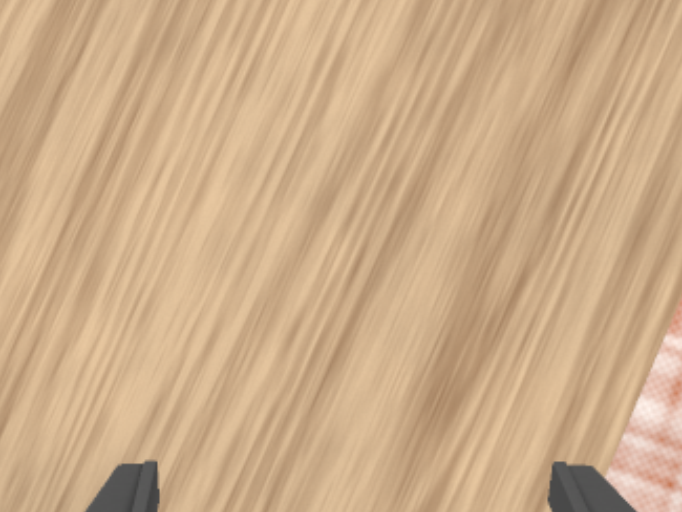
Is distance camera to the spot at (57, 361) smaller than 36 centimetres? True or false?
true
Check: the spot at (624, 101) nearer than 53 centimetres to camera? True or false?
true
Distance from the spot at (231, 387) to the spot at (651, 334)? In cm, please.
around 12.5 centimetres
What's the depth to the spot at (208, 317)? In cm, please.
around 28.1 centimetres
